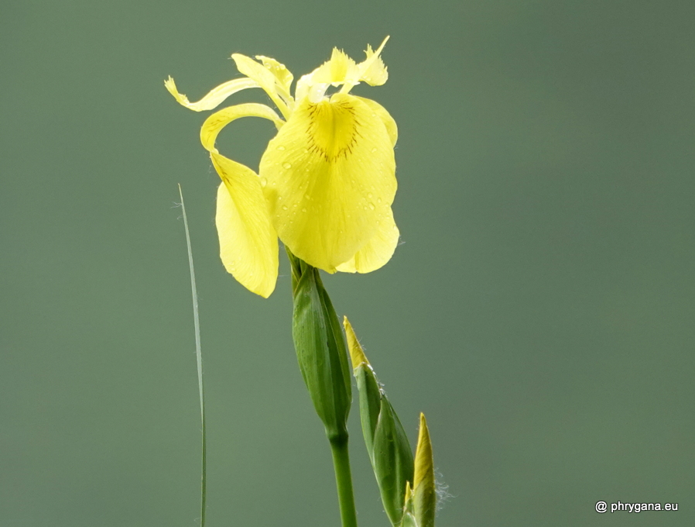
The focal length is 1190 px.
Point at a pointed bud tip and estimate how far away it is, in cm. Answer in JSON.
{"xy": [423, 457], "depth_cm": 36.8}
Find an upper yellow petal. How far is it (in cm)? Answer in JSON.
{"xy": [330, 179], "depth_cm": 35.5}
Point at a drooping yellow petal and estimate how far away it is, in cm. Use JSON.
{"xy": [242, 208], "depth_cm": 36.6}
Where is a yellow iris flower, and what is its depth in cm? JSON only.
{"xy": [306, 170], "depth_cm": 35.3}
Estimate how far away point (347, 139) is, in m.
0.355
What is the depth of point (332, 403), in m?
0.361
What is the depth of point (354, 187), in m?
0.354
